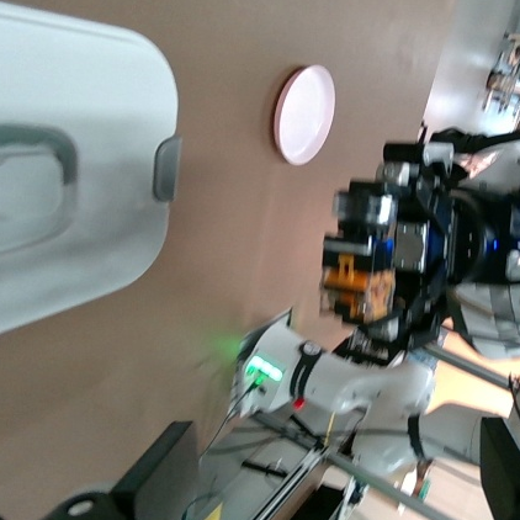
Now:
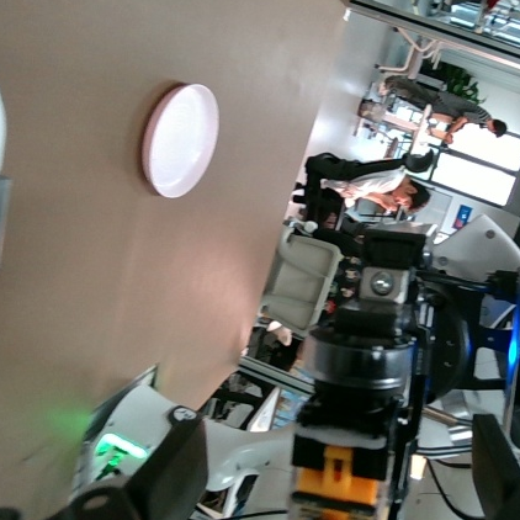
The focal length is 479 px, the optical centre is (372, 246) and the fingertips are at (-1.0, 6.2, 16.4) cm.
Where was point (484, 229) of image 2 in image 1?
[517, 157]
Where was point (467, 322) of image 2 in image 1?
[493, 227]
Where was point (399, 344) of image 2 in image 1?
[383, 195]
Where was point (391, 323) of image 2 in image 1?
[382, 185]
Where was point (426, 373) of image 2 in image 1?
[445, 258]
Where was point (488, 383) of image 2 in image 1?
[514, 279]
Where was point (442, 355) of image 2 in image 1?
[466, 249]
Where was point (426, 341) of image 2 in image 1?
[442, 229]
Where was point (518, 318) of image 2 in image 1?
out of view
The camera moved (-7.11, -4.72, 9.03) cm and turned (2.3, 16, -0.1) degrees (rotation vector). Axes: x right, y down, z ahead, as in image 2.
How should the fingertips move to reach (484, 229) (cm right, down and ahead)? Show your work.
Match in image 1: (517, 157)
Lens distortion: small
With the camera's turn undone = (517, 157) rotated by (-2.3, -16, 0.1) degrees = (379, 180)
Shift in x = 379 − 484 = -105 px
Pixels from centre = 379 − 372 = 7 px
Depth = (focal length × move right − pixels from centre × move ahead) / shift = (479 × (-7.11) − 7 × 9.03) / (-105) = (-3405.69 − 63.21) / (-105) = -3468.9 / (-105) = 33.0 cm
Right of the camera = (x − centre x) × depth / focal length = (484 − 372) × 33.0 / 479 = 7.7 cm
Down from the camera = (y − centre y) × depth / focal length = (229 − 246) × 33.0 / 479 = -1.2 cm
From the fingertips = (right, down, depth) − fingertips = (7.7, -1.2, 33.0) − (-1.0, 6.2, 16.4) = (8.7, -7.4, 16.6) cm
Between the fingers? no
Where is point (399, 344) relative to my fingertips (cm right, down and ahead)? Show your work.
Match in image 1: (383, 195)
Lens distortion: small
With the camera's turn undone = (383, 195) rotated by (-2.3, -16, 0.1) degrees = (247, 213)
Shift in x = 247 − 399 = -152 px
Pixels from centre = 247 − 372 = -125 px
Depth = (focal length × move right − pixels from centre × move ahead) / shift = (479 × (-7.11) − (-125) × 9.03) / (-152) = (-3405.69 − (-1128.75)) / (-152) = -2276.94 / (-152) = 15.0 cm
Right of the camera = (x − centre x) × depth / focal length = (399 − 372) × 15.0 / 479 = 0.8 cm
Down from the camera = (y − centre y) × depth / focal length = (344 − 246) × 15.0 / 479 = 3.1 cm
From the fingertips = (right, down, depth) − fingertips = (0.8, 3.1, 15.0) − (-1.0, 6.2, 16.4) = (1.8, -3.1, -1.4) cm
Between the fingers? no
